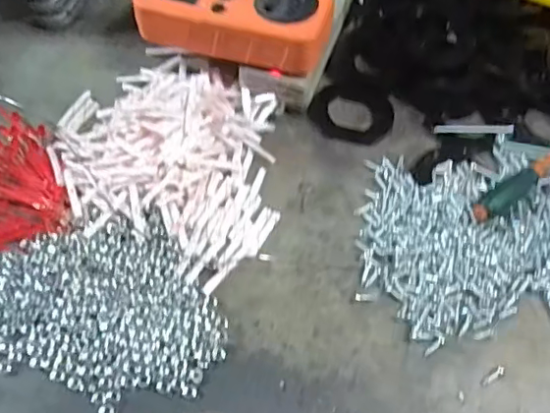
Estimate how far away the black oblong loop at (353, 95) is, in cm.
40.8
